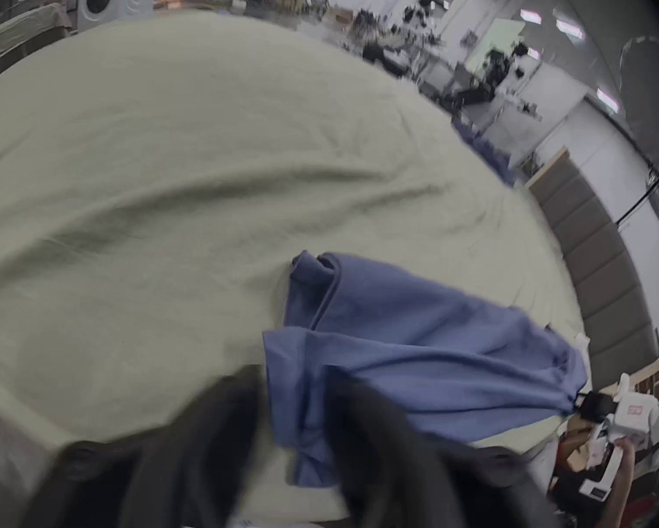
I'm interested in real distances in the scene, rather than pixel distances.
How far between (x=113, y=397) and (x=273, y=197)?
16.4cm

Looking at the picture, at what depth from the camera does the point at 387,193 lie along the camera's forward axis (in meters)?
0.248

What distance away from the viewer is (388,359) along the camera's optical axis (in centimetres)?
12.5

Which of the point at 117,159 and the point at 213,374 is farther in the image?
the point at 117,159

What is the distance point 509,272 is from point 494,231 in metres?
0.086

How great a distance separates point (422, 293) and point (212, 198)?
15.1 centimetres

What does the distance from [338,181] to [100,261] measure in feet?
0.651

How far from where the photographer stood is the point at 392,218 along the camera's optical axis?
0.774 ft

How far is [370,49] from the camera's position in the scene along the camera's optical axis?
2.817m

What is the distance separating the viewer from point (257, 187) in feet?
0.568

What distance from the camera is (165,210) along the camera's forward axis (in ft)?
0.428

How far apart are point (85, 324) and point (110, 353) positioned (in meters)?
0.022

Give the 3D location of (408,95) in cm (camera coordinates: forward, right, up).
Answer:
(67.5, 27.9, 54.9)

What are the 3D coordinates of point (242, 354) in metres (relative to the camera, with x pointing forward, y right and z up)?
(0.119, -0.044, -0.048)

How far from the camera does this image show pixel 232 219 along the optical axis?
15.2 centimetres

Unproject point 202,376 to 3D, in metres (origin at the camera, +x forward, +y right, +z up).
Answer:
(0.103, -0.061, -0.057)

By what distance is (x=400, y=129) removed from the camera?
400 mm

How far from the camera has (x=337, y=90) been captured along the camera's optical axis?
373 mm

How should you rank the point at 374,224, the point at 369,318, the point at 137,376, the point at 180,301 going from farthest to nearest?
the point at 374,224, the point at 369,318, the point at 180,301, the point at 137,376

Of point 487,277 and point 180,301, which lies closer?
point 180,301

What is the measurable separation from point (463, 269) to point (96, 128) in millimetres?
403

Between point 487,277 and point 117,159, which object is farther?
point 487,277

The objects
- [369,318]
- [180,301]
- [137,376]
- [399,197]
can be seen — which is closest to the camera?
[137,376]
